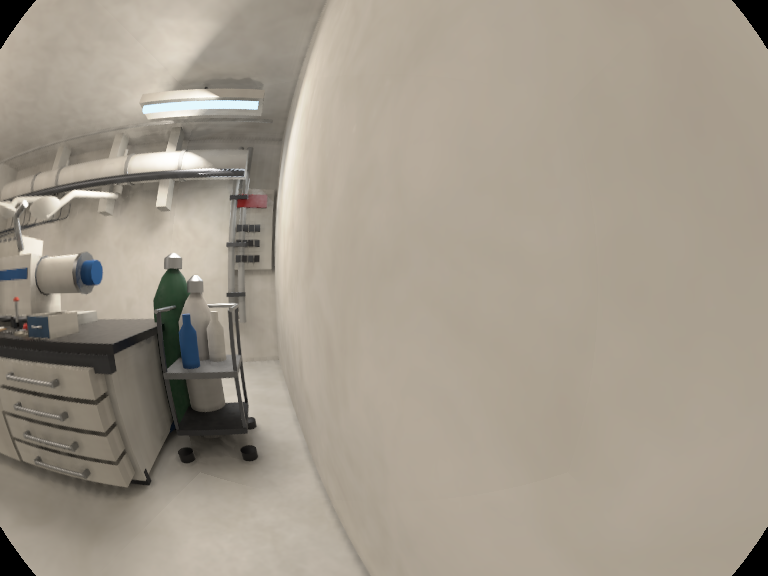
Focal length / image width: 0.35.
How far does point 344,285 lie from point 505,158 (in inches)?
19.11

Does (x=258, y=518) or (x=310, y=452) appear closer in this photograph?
(x=258, y=518)

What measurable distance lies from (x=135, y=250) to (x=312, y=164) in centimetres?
377.6

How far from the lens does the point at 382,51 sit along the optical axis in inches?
16.60

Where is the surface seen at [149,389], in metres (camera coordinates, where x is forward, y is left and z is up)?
(1.197, 1.497, -0.648)

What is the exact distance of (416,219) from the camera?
1.142ft

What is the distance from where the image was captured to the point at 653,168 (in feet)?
0.313

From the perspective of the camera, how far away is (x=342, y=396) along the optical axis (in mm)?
694

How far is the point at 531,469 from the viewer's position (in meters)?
0.179

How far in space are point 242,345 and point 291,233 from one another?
265.7 centimetres

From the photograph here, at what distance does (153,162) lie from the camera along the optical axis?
2477 mm

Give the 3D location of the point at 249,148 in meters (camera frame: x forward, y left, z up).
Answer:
(3.433, 2.053, 2.130)

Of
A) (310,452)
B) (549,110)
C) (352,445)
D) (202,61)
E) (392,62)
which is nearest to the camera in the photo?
(549,110)

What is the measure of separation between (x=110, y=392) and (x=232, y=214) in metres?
3.145

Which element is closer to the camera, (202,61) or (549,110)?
(549,110)

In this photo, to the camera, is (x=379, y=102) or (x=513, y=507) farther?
(x=379, y=102)

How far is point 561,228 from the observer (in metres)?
0.168

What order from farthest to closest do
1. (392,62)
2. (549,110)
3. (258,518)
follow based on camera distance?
(258,518) > (392,62) > (549,110)

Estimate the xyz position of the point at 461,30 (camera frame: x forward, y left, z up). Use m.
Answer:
(0.222, -0.097, 0.322)

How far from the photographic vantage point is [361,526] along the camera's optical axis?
634 millimetres

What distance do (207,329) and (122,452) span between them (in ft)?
3.233

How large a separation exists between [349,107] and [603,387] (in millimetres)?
759

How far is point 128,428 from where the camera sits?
0.821 meters
